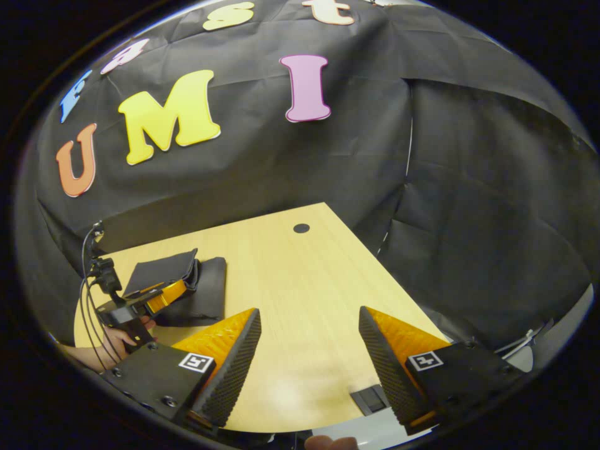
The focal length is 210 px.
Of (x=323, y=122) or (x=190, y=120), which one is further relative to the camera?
(x=323, y=122)

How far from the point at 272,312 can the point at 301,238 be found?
28.7 cm

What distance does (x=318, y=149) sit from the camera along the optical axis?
0.685 meters

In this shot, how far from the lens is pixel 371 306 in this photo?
364 millimetres

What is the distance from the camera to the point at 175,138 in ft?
1.624

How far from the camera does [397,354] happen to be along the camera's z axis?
0.072 m

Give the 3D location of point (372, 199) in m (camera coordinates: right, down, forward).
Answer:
(0.314, -0.130, 0.829)

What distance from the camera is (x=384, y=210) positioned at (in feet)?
2.914

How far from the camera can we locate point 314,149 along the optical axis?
26.77 inches

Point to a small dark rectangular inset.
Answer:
[370, 397]

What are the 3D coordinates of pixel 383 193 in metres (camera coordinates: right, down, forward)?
(0.366, -0.160, 0.821)

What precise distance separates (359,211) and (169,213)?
779 millimetres

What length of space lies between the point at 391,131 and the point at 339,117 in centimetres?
23.7

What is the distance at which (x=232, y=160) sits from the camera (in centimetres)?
60.1

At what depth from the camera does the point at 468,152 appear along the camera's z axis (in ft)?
1.618

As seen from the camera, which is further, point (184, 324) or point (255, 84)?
point (255, 84)

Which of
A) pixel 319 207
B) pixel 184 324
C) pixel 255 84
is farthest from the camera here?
pixel 319 207

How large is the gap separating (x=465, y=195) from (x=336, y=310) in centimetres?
69.3
